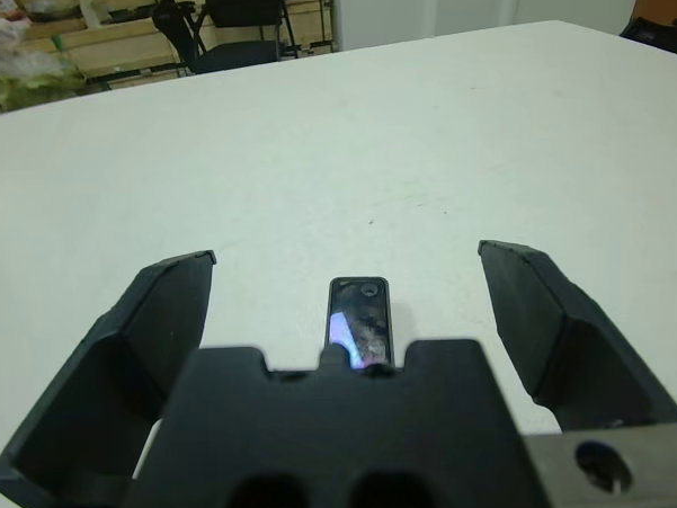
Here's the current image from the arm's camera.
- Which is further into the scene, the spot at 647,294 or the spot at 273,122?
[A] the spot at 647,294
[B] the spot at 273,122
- B
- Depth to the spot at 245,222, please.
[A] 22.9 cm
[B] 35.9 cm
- A
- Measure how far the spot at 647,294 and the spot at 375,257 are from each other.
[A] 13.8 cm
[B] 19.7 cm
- A
